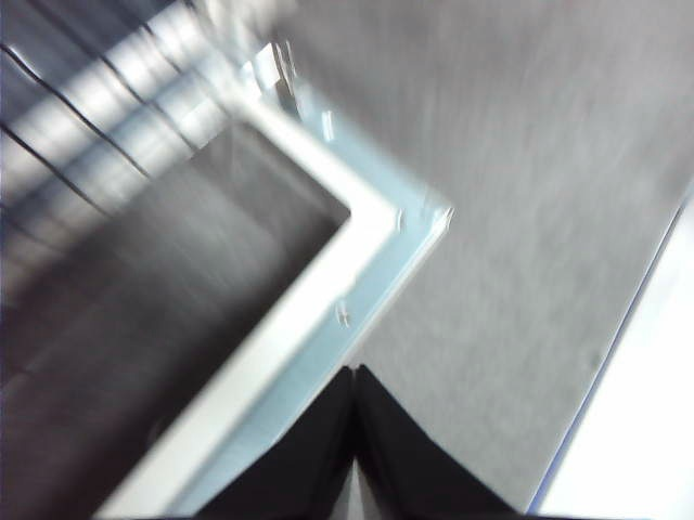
Q: Determine whether the surface at <457, 365> or the surface at <61, 118> is closer to the camera. Tell me briefly.
A: Should be the surface at <61, 118>.
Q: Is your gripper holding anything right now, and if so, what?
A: Nothing visible
Q: How far from the camera would you say the open door at <326, 272> is? Answer in a sentence.
A: I'd say 0.247 meters.
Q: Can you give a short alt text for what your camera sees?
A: A blurry close-up of a white-framed dark panel with a pale blue edge, beside thin dark wires and above a grey surface.
Q: What distance is the surface at <36, 325> from the camera at? Answer in a sentence.
A: It's 0.241 meters away.
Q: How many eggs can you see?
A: There are zero eggs in view.
